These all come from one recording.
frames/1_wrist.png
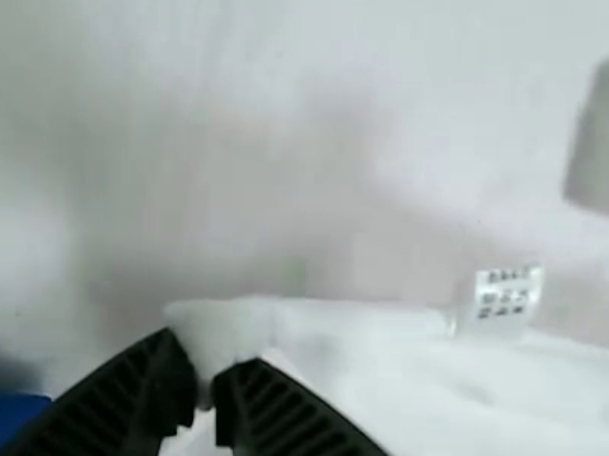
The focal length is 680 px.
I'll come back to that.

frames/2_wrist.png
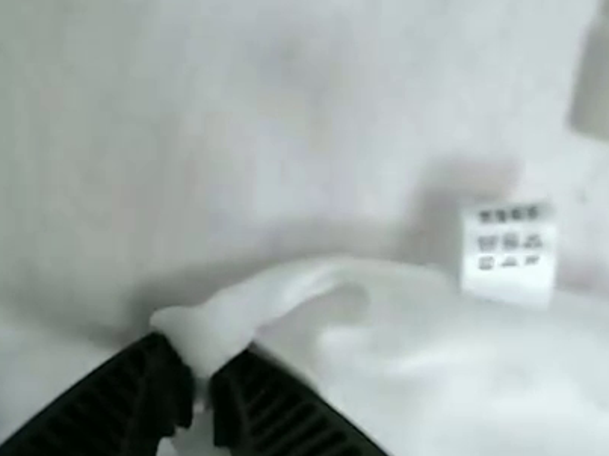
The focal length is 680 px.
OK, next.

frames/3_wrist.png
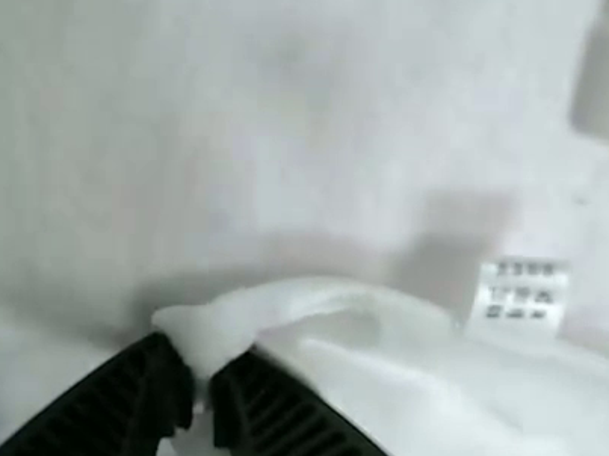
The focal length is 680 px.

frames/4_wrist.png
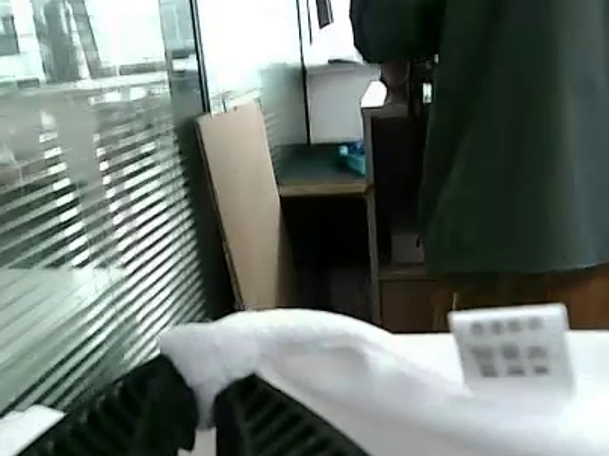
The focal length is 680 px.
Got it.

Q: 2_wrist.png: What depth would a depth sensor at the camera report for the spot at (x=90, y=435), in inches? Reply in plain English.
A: Maybe 3.9 inches.
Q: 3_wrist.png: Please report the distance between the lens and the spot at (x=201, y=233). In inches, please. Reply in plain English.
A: 5.0 inches from the camera.
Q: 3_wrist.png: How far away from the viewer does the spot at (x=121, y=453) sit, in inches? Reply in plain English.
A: About 3.8 inches.
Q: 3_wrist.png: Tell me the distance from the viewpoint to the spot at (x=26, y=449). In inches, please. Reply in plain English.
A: Roughly 3.7 inches from the viewpoint.
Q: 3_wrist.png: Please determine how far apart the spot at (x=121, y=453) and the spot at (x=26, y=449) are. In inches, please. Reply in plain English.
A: Somewhere around 0.5 inches.
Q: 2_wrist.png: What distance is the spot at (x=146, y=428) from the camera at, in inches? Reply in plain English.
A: Roughly 4.3 inches.
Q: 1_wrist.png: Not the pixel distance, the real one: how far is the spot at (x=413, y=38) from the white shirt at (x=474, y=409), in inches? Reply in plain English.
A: About 3.4 inches.
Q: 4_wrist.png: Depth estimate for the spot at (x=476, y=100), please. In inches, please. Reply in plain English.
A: Close to 39.3 inches.
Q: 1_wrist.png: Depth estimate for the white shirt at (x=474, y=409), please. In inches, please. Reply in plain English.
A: Its depth is about 6.6 inches.
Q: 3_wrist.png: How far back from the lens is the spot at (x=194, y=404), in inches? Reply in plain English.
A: Roughly 5.1 inches from the viewpoint.
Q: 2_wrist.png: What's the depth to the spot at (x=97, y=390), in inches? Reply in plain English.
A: The spot at (x=97, y=390) sits about 4.3 inches away.
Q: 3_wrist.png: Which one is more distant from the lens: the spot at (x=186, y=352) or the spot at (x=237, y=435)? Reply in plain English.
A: It's the spot at (x=186, y=352).
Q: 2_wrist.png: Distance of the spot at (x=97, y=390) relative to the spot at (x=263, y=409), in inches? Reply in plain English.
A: Straight line: 1.1 inches.
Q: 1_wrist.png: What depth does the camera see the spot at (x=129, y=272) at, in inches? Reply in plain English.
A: The spot at (x=129, y=272) sits about 6.2 inches away.
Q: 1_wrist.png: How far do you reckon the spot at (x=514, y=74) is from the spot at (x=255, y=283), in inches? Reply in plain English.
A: Approximately 2.8 inches.
